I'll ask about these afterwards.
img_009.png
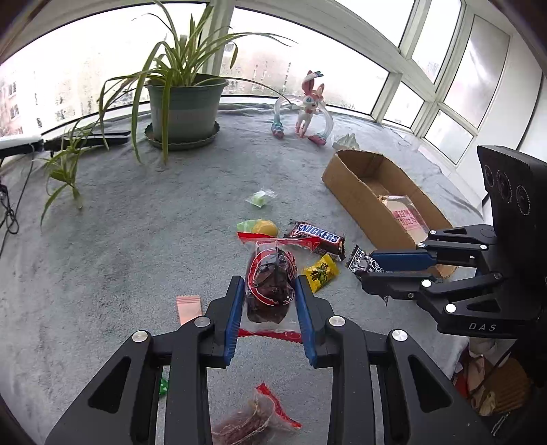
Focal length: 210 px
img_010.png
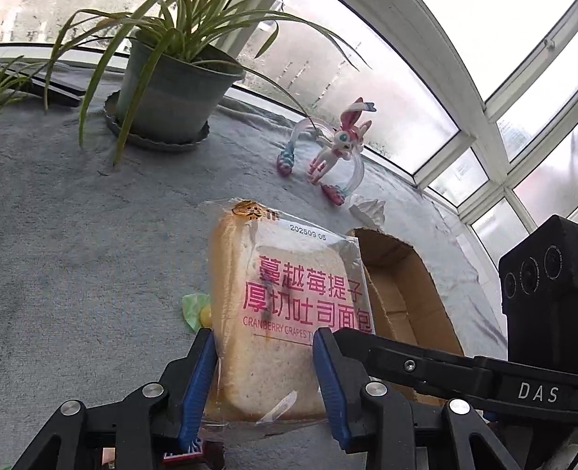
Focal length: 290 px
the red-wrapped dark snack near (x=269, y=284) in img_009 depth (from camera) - 10.8 centimeters.
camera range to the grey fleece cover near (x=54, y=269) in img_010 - 15.8 centimeters.
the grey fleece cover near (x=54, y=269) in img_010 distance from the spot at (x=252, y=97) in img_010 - 51.8 centimeters.
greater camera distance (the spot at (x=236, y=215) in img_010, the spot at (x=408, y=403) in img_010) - The spot at (x=236, y=215) in img_010.
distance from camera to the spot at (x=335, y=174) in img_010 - 59.2 centimeters.
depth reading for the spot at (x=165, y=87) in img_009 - 20.6 centimeters.
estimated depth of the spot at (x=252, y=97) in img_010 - 55.6 centimeters.
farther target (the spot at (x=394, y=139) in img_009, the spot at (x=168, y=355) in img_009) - The spot at (x=394, y=139) in img_009.
